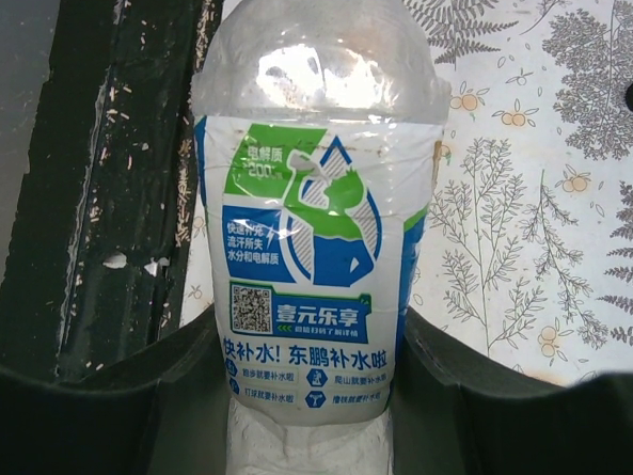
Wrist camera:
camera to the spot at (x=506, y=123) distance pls 0.30 m
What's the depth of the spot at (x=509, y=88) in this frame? 0.31 m
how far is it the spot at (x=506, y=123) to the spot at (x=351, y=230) 0.26 m
